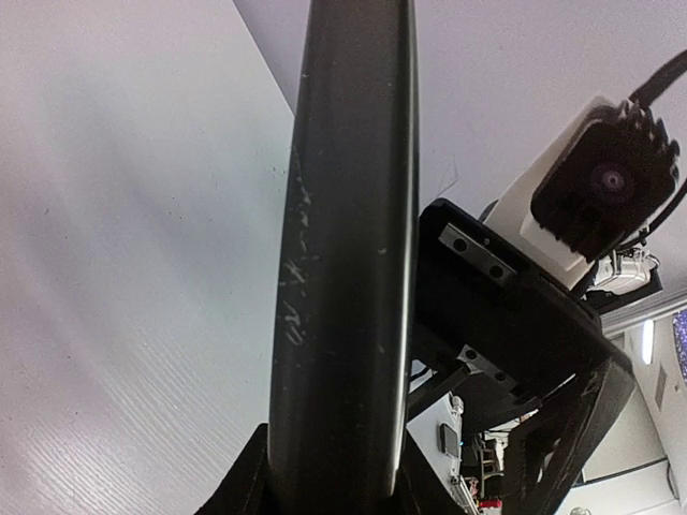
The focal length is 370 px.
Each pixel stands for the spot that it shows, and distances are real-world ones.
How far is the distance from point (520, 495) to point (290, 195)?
133mm

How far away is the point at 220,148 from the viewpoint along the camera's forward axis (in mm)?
408

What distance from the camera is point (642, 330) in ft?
11.18

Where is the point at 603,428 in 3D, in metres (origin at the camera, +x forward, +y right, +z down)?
(0.099, 0.100, 0.066)

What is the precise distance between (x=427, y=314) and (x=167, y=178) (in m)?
0.28

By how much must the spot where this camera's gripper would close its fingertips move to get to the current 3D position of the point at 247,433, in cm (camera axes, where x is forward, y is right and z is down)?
(21.6, -8.3, 12.1)

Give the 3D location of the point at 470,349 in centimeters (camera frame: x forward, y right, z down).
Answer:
(15.5, 6.2, 4.5)

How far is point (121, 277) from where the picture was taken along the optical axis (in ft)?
0.82

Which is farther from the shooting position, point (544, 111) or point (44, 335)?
point (544, 111)

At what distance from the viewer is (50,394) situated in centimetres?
17.1

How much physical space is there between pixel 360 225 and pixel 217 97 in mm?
440

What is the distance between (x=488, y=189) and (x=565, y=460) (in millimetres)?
589

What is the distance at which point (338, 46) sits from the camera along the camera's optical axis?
7.1 cm

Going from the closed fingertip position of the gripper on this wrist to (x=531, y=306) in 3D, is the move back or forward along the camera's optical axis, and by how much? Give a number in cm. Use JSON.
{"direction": "forward", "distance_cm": 4.0}

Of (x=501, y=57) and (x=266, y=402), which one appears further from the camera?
(x=501, y=57)

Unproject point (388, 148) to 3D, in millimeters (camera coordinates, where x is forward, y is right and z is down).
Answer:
(68, 10, -20)

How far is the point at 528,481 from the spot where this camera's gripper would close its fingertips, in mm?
86

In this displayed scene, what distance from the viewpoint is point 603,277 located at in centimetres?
28.8

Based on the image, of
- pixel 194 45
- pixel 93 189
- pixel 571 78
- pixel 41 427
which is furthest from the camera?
pixel 571 78

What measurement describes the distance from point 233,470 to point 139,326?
22.5 cm

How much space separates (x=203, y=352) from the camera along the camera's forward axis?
0.30 m

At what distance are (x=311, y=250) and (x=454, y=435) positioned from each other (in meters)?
0.94

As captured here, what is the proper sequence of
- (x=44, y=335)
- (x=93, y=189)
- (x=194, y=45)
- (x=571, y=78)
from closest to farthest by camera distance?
1. (x=44, y=335)
2. (x=93, y=189)
3. (x=194, y=45)
4. (x=571, y=78)

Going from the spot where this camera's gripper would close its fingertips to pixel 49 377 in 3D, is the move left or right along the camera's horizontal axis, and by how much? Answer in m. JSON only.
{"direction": "left", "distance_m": 0.182}

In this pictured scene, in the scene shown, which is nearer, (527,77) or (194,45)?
(194,45)

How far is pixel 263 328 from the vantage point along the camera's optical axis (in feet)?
1.26

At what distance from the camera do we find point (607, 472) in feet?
10.29
